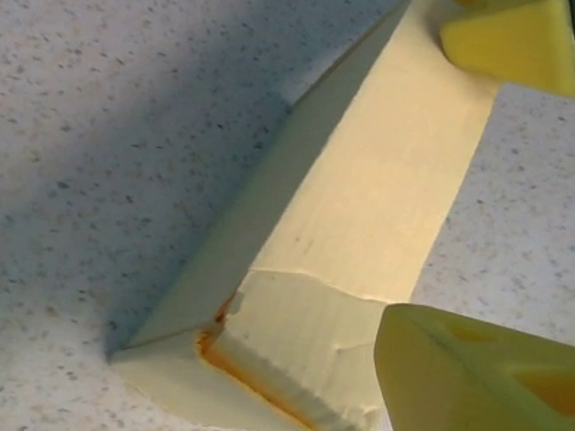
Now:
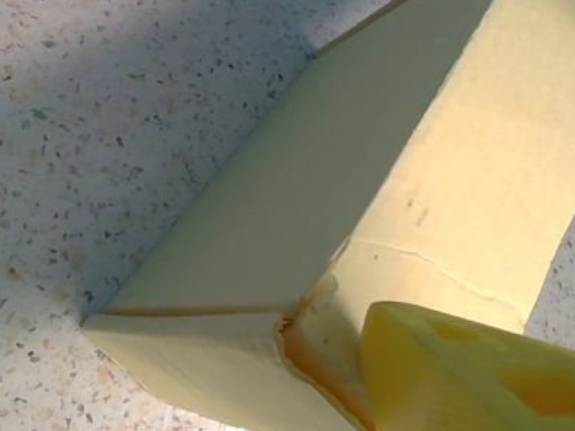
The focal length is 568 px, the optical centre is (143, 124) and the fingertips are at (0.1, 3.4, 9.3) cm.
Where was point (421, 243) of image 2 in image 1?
[309, 266]
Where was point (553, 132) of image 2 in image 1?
[420, 169]
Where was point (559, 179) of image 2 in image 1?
[426, 204]
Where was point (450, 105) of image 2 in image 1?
[332, 160]
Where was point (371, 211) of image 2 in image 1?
[266, 247]
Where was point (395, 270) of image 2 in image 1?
[288, 287]
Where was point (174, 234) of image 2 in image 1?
[178, 269]
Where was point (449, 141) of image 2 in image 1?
[330, 188]
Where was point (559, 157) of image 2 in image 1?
[425, 188]
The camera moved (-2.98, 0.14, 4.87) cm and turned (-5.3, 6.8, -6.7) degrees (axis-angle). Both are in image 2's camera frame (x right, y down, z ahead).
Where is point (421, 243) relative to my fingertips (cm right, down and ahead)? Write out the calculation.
Match in image 1: (309, 266)
Lens distortion: small
Without the rotation = (309, 266) rotated by (5.3, -6.8, 6.7) degrees = (222, 222)
Disparity in x = 222 - 421 = -199 px
Pixels from centre = 222 - 143 = 79 px
Depth = (focal length * move right - pixels from centre * move ahead) / disparity = (568 * (-2.98) - 79 * 4.87) / (-199) = (-1692.64 - 384.73) / (-199) = -2077.37 / (-199) = 10.4 cm
Right of the camera = (x - centre x) * depth / focal length = (421 - 143) * 10.4 / 568 = 5.1 cm
Down from the camera = (y - centre y) * depth / focal length = (243 - 124) * 10.4 / 568 = 2.2 cm
From the fingertips = (right, down, depth) - fingertips = (5.1, 2.2, 10.4) - (0.1, 3.4, 9.3) = (5.0, -1.2, 1.1) cm
Between the fingers? no
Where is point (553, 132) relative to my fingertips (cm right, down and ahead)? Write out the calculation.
Match in image 1: (420, 169)
Lens distortion: small
Without the rotation = (420, 169) rotated by (5.3, -6.8, 6.7) degrees = (336, 142)
Disparity in x = 336 - 553 = -217 px
Pixels from centre = 336 - 143 = 193 px
Depth = (focal length * move right - pixels from centre * move ahead) / disparity = (568 * (-2.98) - 193 * 4.87) / (-217) = (-1692.64 - 939.91) / (-217) = -2632.55 / (-217) = 12.1 cm
Right of the camera ~ 8.9 cm
Down from the camera ~ 0.2 cm
From the fingertips = (right, down, depth) - fingertips = (8.9, 0.2, 12.1) - (0.1, 3.4, 9.3) = (8.8, -3.2, 2.8) cm
Between the fingers? no
